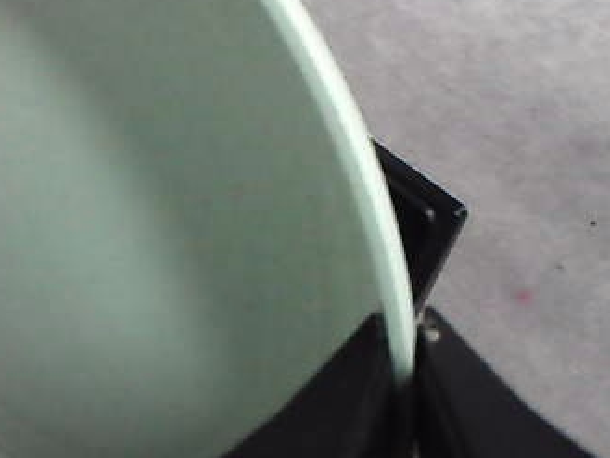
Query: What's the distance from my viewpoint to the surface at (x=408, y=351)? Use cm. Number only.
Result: 11.6
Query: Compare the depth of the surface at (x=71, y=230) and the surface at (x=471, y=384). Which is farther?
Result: surface at (x=71, y=230)
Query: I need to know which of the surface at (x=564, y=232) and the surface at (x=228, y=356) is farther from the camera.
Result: surface at (x=564, y=232)
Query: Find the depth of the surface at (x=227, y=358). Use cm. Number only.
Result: 16.9
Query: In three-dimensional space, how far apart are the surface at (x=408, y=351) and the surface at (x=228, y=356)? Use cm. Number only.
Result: 6.0
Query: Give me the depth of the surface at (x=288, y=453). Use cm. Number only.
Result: 8.9
